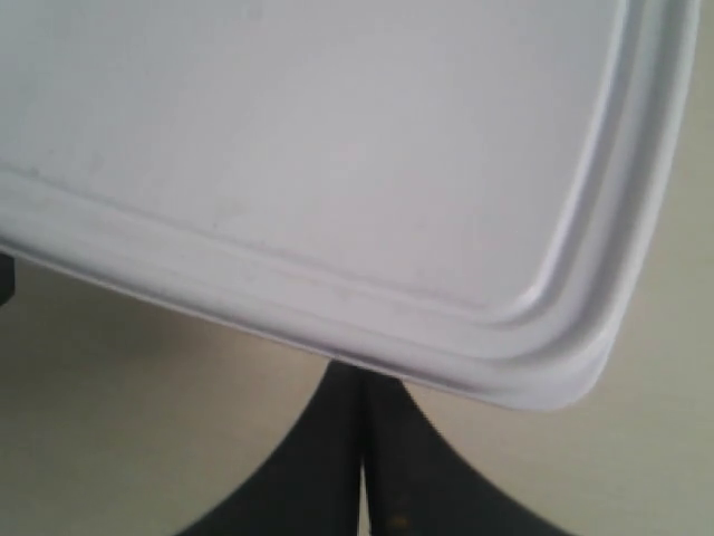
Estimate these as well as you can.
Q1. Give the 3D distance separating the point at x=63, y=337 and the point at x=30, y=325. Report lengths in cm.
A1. 1.2 centimetres

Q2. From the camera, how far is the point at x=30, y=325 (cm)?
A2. 18.1 centimetres

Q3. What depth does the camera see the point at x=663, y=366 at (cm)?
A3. 15.8 centimetres

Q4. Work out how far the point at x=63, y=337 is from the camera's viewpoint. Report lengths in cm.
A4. 17.9 centimetres

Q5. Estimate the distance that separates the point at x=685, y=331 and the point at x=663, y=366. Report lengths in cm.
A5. 1.2 centimetres

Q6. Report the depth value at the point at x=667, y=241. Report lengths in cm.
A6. 16.6 centimetres

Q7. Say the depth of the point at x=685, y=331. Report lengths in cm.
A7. 16.0 centimetres

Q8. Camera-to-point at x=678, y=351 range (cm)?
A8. 15.8 centimetres

